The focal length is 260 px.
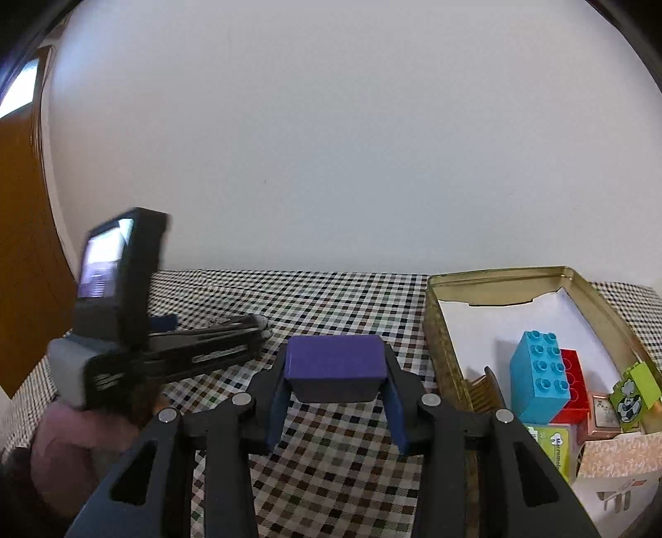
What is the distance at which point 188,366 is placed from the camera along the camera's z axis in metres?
0.125

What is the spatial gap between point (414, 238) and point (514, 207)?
12.8cm

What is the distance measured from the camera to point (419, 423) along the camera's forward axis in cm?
6.9

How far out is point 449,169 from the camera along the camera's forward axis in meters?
0.227

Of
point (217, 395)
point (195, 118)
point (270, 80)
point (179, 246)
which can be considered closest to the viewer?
point (217, 395)

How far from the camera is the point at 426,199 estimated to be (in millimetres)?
250

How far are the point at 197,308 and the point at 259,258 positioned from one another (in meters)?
0.110

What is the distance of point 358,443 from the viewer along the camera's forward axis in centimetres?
14.1

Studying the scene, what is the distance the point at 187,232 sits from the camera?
357 millimetres

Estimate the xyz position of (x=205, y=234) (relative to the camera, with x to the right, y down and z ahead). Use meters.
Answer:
(-0.191, -0.070, 0.348)

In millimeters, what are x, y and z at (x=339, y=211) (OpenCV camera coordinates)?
(7, -78, 281)

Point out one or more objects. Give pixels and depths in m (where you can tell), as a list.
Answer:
- checked tablecloth (331, 476): 0.122 m
- cyan studded brick (538, 381): 0.106 m
- lime printed block (635, 393)
- plain white wall (331, 166): 0.253 m
- red brick (575, 385)

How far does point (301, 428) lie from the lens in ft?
0.506

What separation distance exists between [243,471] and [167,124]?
0.414 metres

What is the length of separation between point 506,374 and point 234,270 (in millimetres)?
365

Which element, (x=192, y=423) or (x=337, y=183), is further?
(x=337, y=183)

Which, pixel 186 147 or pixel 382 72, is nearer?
pixel 382 72

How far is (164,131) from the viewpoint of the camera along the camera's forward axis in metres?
0.270
